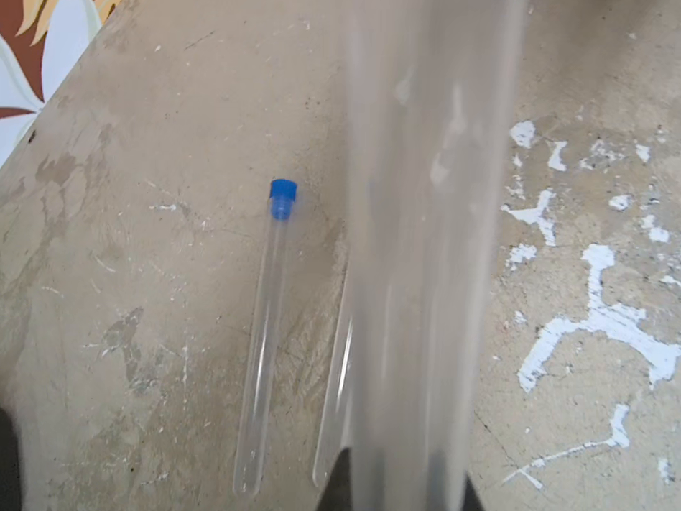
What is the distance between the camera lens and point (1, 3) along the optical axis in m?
0.435

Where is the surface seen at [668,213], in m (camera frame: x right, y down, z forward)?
(0.150, -0.018, 0.204)

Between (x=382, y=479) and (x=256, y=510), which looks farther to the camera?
(x=256, y=510)

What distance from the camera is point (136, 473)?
303mm

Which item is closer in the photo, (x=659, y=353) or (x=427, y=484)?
(x=427, y=484)

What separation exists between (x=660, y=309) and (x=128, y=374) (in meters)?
0.302

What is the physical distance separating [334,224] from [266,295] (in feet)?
0.184

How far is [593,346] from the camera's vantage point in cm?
20.6

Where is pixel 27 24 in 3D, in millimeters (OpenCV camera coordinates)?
(-278, -197, 454)

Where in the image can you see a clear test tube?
(427, 154)

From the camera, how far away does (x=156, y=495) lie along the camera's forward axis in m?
0.293

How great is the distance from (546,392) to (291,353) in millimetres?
134

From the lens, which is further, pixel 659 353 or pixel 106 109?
pixel 106 109

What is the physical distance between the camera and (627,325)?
0.202m

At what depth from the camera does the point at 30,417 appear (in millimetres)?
357

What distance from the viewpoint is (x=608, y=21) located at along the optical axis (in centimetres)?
24.0

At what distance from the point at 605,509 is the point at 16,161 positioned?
0.509 meters

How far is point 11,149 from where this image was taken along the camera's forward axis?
0.490 m
